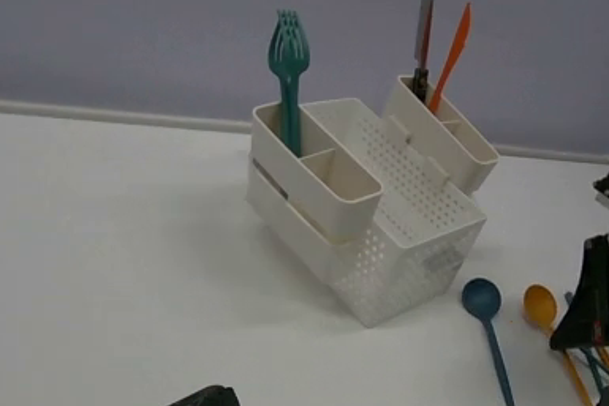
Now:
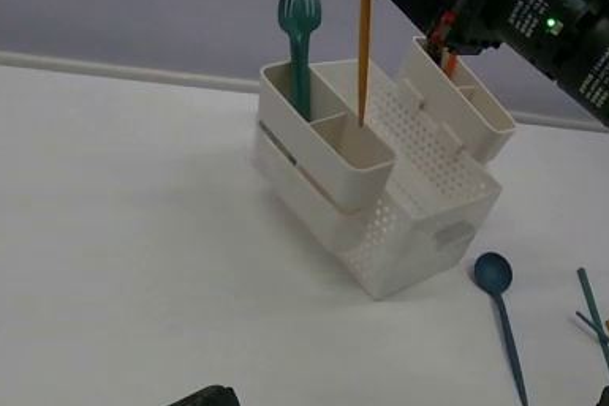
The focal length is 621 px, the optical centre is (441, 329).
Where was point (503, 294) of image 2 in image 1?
[492, 319]
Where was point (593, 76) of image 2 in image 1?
moved
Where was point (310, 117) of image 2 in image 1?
[301, 153]
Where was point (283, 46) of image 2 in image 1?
[275, 89]
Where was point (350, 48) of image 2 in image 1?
[337, 88]
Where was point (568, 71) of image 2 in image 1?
moved
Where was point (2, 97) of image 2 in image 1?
[6, 142]
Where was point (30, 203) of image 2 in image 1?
[32, 241]
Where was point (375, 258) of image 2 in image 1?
[366, 286]
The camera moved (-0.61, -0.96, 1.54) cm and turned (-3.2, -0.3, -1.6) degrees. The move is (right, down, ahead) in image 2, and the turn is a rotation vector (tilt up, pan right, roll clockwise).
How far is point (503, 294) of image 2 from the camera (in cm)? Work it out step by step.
Match in image 1: (492, 319)
Lens distortion: small
Without the rotation = (492, 319) rotated by (3.2, 0.3, 1.6) degrees = (496, 286)
Disparity in y = 286 − 294 = -8 px, too small to triangulate
Estimated depth ≈ 62.5 cm
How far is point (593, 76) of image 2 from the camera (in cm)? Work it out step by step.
Match in image 1: it moved, so can't triangulate
Estimated depth ≈ 34.8 cm
